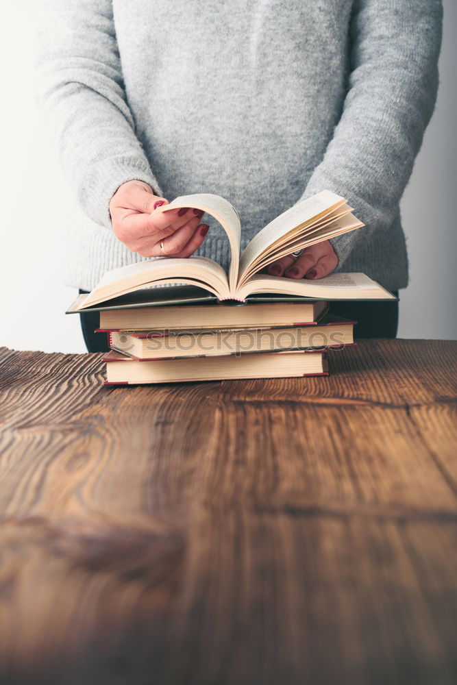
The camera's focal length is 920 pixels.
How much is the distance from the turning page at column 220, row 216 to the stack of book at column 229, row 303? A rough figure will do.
8 centimeters
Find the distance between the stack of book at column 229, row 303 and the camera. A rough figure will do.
82 centimeters
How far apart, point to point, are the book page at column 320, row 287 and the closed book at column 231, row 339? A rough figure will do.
9 centimeters
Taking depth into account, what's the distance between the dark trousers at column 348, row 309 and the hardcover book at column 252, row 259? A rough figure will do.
37 centimeters
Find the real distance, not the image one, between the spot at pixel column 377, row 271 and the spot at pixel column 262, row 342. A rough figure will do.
38 centimeters
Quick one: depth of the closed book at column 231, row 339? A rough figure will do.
83 centimeters
